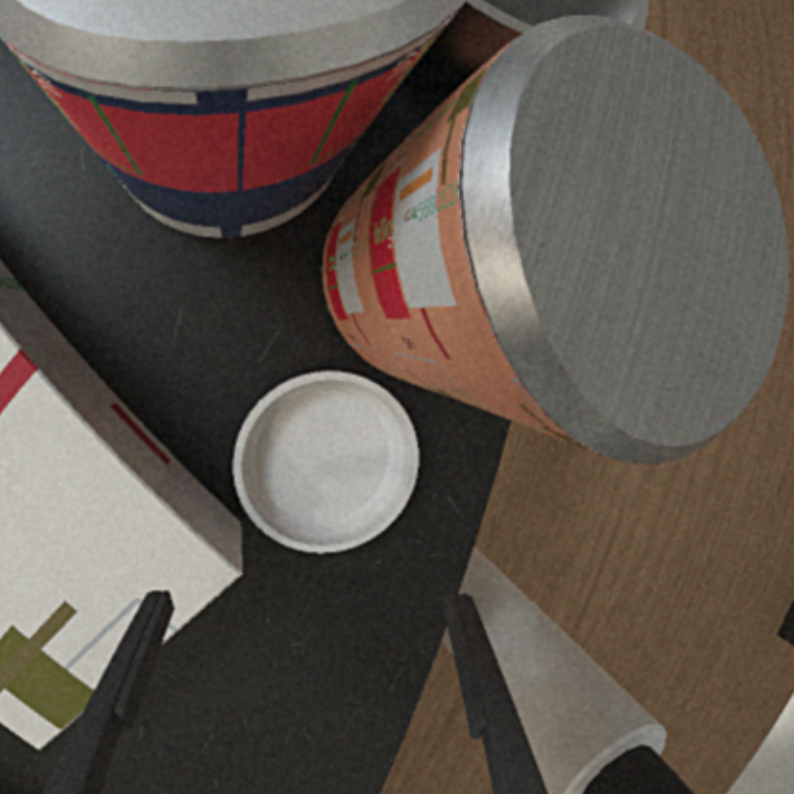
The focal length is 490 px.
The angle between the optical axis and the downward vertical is 20°.
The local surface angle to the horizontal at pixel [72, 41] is 45°.
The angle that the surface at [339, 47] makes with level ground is 45°.
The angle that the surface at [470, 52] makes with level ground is 83°.
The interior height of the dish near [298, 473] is 1 cm.
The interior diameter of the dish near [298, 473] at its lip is 5 cm.
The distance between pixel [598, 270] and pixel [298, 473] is 12 cm.
